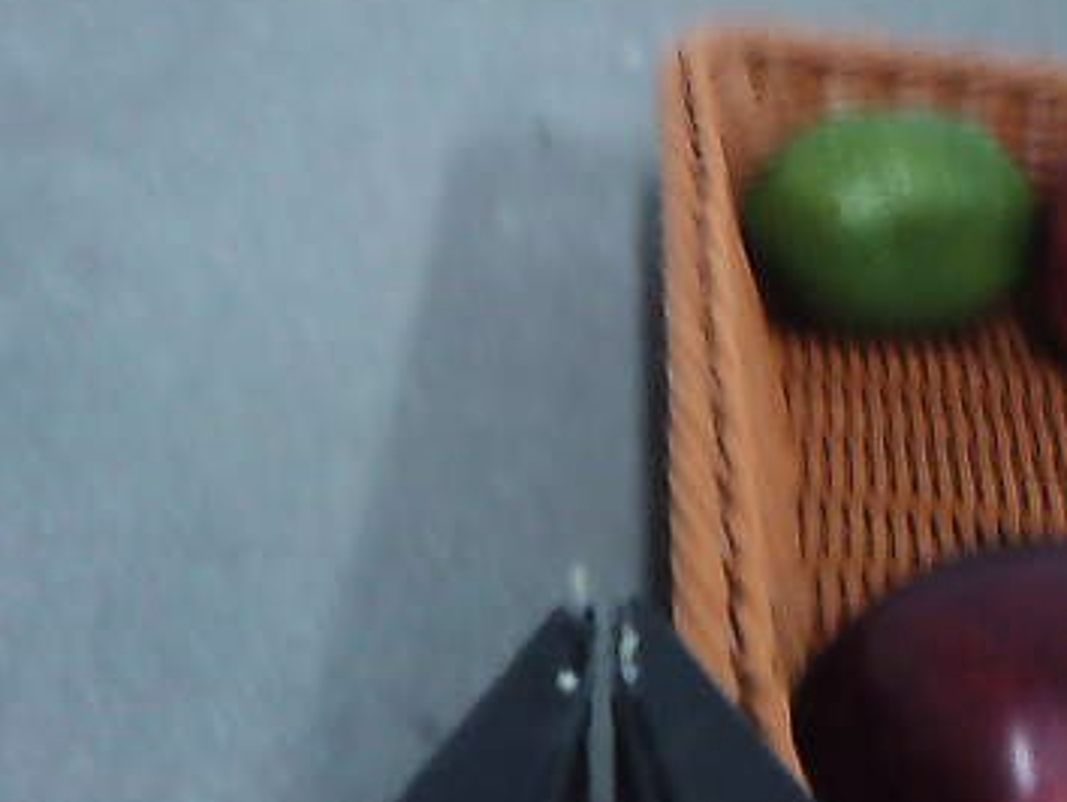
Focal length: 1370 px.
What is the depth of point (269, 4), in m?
0.533
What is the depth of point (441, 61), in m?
0.511
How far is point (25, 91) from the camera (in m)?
0.444
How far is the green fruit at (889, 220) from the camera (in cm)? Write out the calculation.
True size ≈ 5.9 cm
Edges: (889, 107), (889, 333)
Apparent size = 333 - 107 = 226 px
Distance = focal length · true size / apparent size = 1370 · 5.9 / 226 = 35.8 cm
